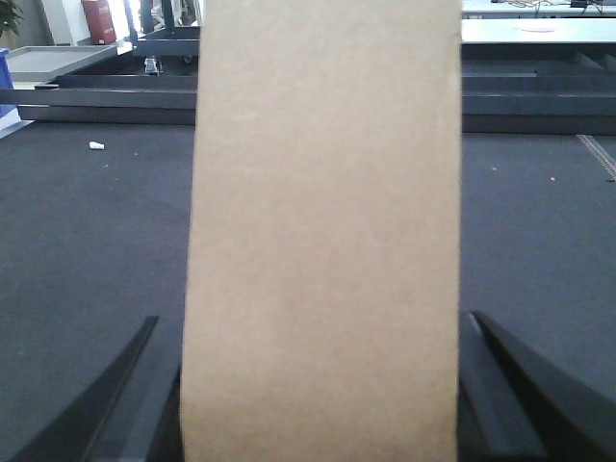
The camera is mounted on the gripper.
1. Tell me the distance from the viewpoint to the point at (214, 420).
Around 8.3cm
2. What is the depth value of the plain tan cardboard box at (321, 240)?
Around 8.2cm
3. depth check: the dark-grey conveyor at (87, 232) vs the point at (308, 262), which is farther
The dark-grey conveyor at (87, 232)
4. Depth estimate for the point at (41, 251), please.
Around 69.4cm
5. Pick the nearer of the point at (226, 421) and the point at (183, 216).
The point at (226, 421)
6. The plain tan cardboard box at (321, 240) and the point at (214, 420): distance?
Around 3.6cm
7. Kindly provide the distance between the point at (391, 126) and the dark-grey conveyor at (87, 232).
Around 74.5cm
